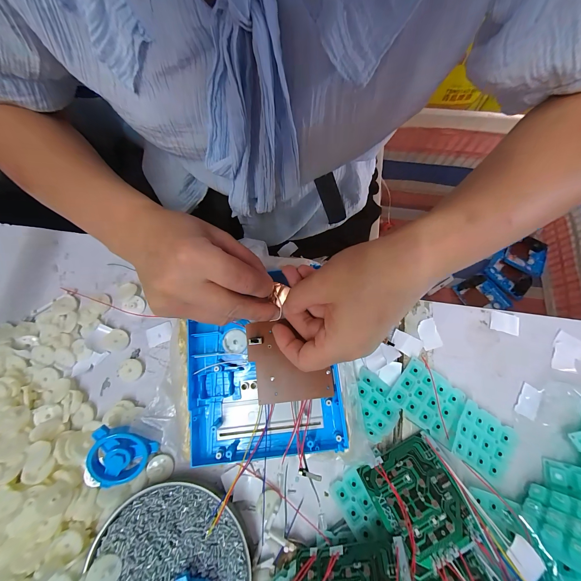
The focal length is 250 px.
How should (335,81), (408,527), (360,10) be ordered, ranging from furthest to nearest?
(408,527), (335,81), (360,10)

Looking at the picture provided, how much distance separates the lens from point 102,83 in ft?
0.612

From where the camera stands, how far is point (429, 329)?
0.852 feet

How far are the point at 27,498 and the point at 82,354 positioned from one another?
122mm

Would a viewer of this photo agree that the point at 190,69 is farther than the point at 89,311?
No

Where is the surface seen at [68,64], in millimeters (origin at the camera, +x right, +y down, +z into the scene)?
(-159, -162, 179)

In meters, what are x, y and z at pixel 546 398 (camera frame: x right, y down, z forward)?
(0.251, 0.106, 0.245)

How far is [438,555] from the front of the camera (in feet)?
0.600

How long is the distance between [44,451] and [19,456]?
0.060ft

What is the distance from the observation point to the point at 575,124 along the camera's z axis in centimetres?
15.9

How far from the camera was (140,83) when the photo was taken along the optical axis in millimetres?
178

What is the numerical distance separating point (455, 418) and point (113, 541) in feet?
1.039

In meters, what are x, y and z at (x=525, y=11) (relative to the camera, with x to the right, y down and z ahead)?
(0.120, -0.142, 0.128)

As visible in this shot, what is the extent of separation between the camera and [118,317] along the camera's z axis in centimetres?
28.5

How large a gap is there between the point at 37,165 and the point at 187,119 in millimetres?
142

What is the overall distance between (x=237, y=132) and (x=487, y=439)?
335 mm

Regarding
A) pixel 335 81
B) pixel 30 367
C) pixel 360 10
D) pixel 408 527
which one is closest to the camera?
pixel 360 10

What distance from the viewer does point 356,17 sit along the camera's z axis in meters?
0.134

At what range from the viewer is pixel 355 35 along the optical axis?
0.458 feet

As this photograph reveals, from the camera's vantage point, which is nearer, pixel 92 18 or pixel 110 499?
pixel 92 18

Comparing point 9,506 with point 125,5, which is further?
point 9,506

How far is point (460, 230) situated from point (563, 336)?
228 millimetres

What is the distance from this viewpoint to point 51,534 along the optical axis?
211mm
